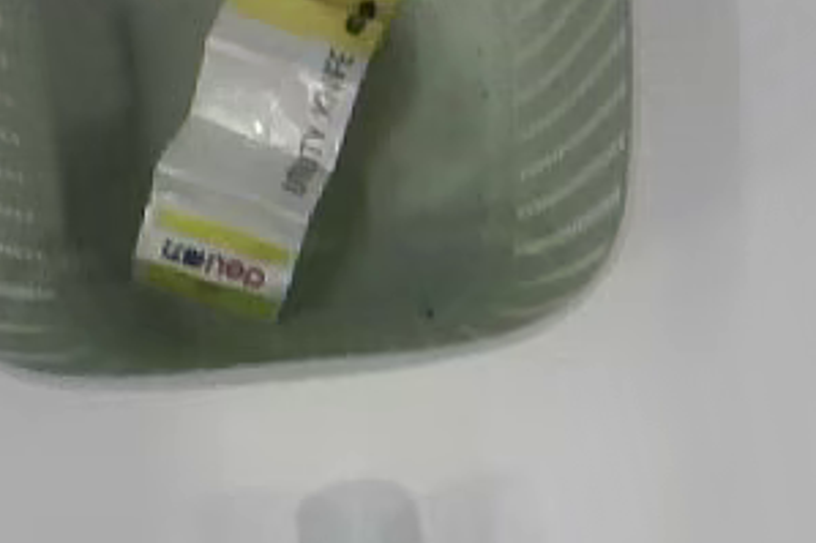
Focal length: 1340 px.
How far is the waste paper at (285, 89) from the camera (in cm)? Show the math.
Physical size ≈ 3.9 cm
Opposite edges: (202, 58), (352, 115)
Size in pixels = √((352 − 202)² + (115 − 58)²) = 160 px
Depth = focal length × physical size ÷ size in pixels = 1340 × 3.9 ÷ 160 = 32.7 cm
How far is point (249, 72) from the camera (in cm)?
33.2
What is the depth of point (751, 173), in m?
0.363
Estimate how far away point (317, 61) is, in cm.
33.2
